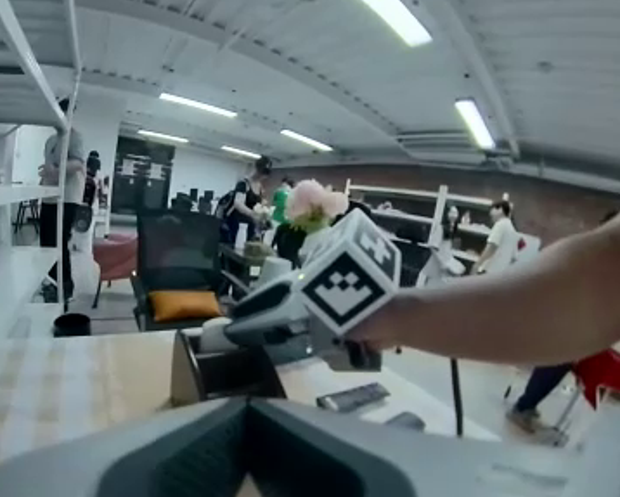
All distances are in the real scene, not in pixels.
Euclidean the spot at [116, 314]–the spot at [127, 208]: 313 centimetres.
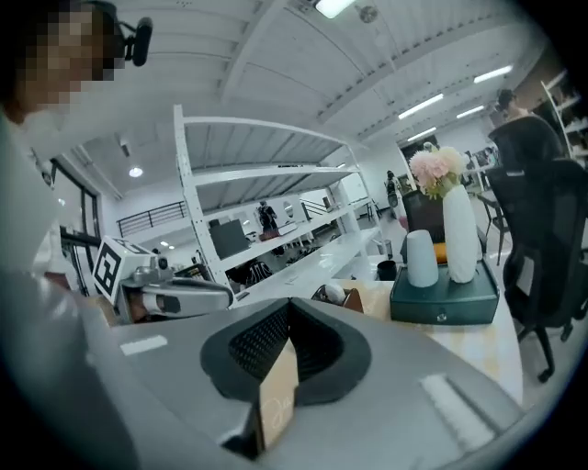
Euclidean the spot at [168, 277]–the spot at [351, 113]: 375 centimetres.
